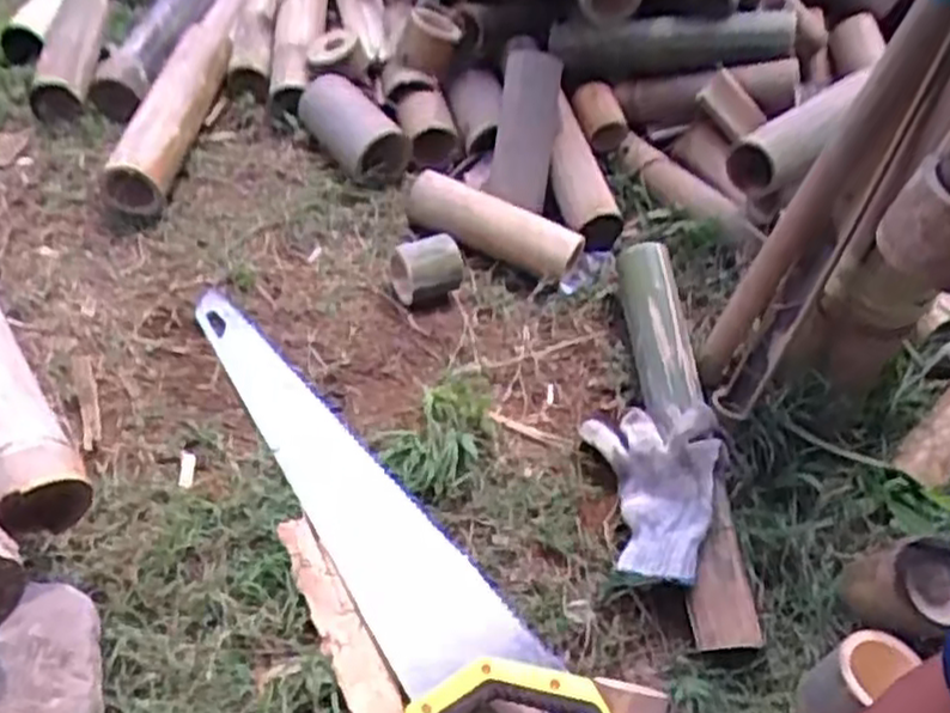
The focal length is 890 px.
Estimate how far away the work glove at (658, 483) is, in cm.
80.5
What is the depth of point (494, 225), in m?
0.952
